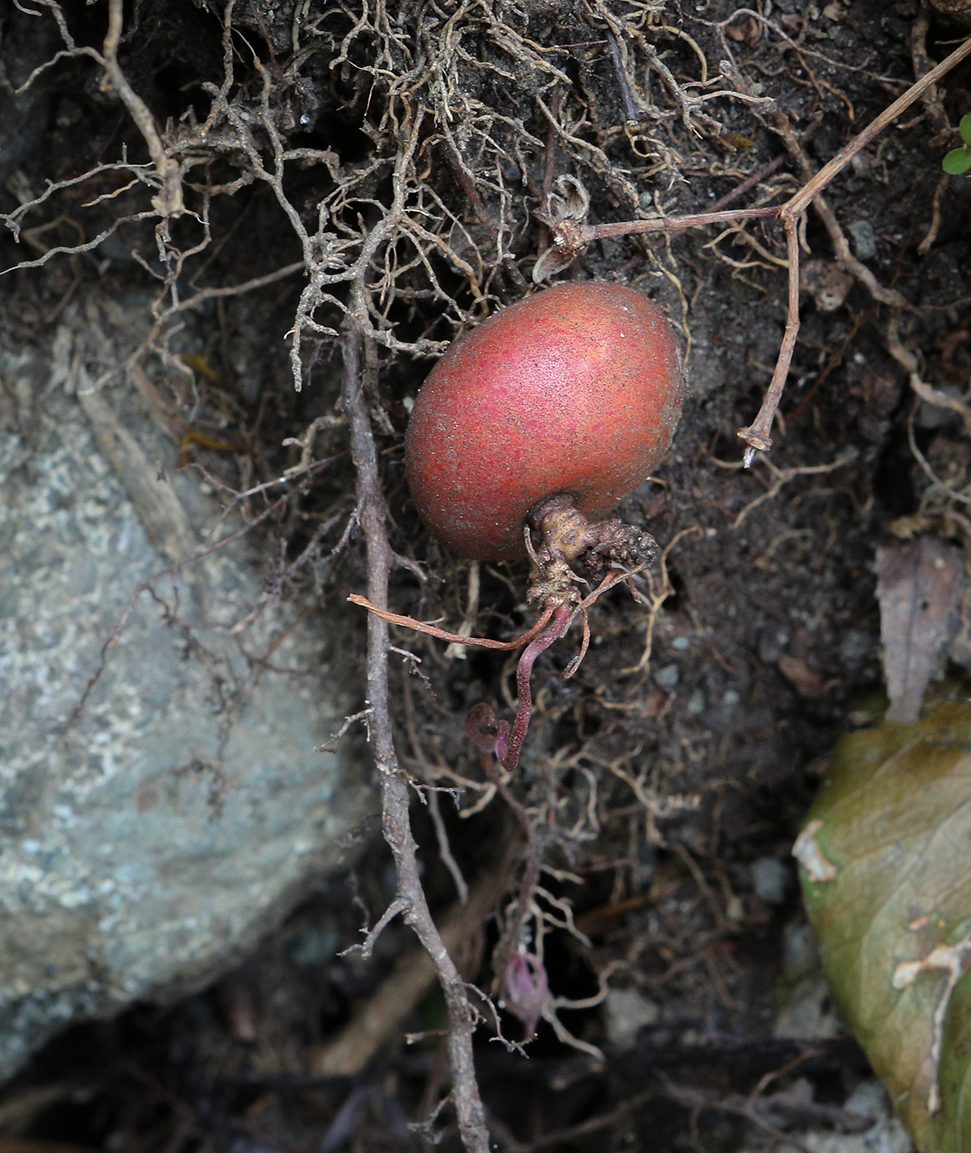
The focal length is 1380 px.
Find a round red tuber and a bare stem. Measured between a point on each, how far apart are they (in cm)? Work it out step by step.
Round red tuber: at (543, 418), depth ≈ 12.6 cm
Bare stem: at (784, 359), depth ≈ 13.5 cm
Difference in the image plane ≈ 2.5 cm
Depth difference = 13.5 − 12.6 = 0.9 cm
Straight-line distance = √(difference in the image plane² + depth difference²) = √(2.5² + 0.9²) = 2.7 cm
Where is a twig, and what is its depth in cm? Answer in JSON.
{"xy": [444, 632], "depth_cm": 13.2}
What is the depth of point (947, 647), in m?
0.162
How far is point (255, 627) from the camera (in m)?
0.168
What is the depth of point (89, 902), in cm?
17.0
